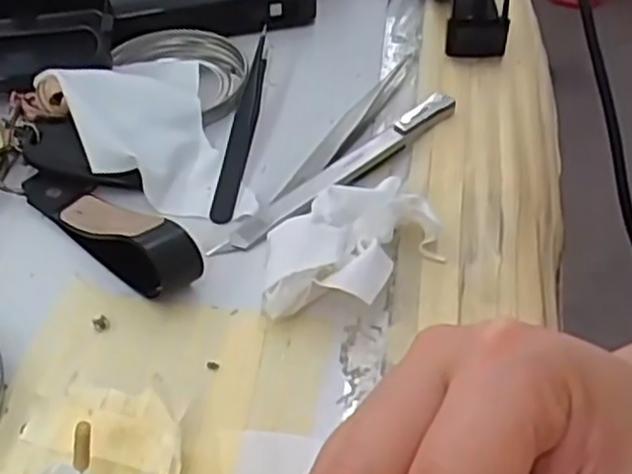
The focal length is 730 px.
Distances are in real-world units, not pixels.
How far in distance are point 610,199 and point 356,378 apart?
4.214ft

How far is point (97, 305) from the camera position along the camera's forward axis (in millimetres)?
280

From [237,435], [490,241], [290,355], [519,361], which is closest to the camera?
[519,361]

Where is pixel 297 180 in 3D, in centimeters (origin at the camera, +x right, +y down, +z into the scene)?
(-0.8, -2.5, 32.6)

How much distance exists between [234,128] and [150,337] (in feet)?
0.43

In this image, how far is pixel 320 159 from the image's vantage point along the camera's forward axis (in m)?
0.33

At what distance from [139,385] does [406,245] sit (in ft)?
0.39

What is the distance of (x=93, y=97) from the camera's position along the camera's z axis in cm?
33.6

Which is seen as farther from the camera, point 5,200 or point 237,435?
point 5,200

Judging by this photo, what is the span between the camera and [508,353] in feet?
0.54

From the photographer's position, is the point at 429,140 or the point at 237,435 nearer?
the point at 237,435

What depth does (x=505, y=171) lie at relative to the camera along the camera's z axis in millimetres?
331

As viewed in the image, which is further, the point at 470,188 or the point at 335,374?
the point at 470,188

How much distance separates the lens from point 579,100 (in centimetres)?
149.7

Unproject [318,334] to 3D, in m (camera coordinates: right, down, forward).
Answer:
(0.001, 0.037, 0.273)

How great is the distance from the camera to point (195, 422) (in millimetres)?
246

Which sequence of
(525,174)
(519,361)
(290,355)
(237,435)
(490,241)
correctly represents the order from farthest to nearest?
(525,174) > (490,241) > (290,355) > (237,435) > (519,361)

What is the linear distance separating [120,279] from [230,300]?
0.151ft

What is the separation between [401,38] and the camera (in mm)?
413

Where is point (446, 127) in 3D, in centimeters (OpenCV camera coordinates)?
(6.0, -5.0, 34.6)

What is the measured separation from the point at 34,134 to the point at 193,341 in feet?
0.43

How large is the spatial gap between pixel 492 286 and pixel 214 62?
0.20 meters

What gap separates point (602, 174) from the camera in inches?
56.50
